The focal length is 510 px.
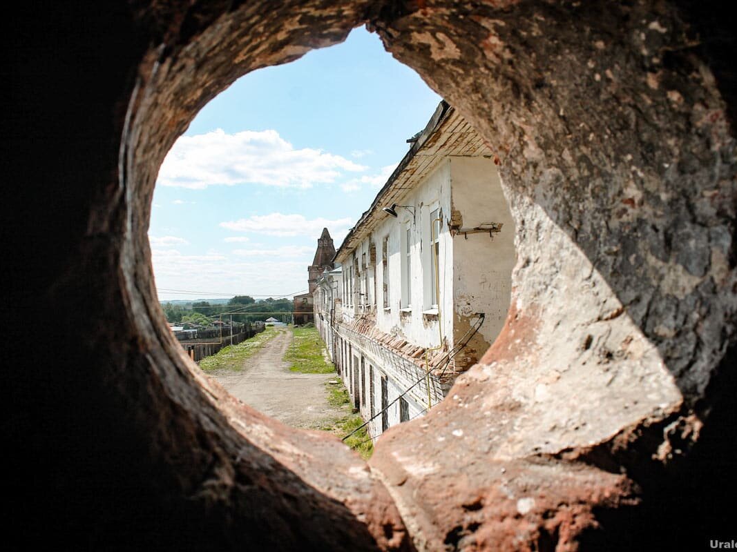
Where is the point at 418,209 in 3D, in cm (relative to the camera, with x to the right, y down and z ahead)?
(82, -108, 819)

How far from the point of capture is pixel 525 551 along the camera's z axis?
4.68ft

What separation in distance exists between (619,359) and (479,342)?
4908mm

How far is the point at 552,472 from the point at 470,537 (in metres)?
0.32

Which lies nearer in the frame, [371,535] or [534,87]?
[371,535]

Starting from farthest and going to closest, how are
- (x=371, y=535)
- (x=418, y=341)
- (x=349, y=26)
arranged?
(x=418, y=341) > (x=349, y=26) > (x=371, y=535)

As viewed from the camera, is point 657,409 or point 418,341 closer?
point 657,409

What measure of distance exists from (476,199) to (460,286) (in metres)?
1.16

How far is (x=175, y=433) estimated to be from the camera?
1.23 metres

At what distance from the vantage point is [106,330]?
1.11 m

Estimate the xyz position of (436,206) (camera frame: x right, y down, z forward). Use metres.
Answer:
(0.97, -1.00, 7.24)

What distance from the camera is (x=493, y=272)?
657 cm

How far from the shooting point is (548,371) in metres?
1.89

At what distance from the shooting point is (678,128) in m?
1.48

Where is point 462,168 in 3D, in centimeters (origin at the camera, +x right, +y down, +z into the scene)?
(123, -142, 661)

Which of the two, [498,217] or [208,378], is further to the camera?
[498,217]

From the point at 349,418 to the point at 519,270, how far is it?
527 inches

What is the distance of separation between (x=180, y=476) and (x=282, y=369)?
25.5 meters

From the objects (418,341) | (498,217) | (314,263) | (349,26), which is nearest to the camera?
(349,26)

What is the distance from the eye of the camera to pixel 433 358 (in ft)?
22.3

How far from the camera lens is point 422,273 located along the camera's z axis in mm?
7956

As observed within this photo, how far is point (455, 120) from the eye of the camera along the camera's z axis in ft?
16.8

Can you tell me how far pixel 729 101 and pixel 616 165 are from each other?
15.2 inches
